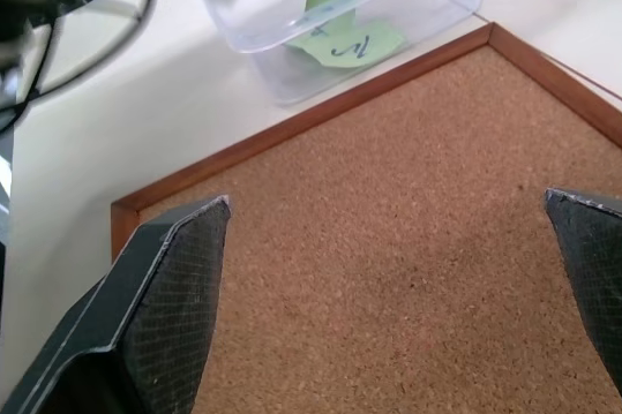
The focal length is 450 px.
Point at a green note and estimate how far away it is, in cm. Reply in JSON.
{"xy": [361, 46], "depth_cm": 36.9}
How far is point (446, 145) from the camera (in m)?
0.270
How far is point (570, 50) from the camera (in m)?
0.306
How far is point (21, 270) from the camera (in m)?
0.306
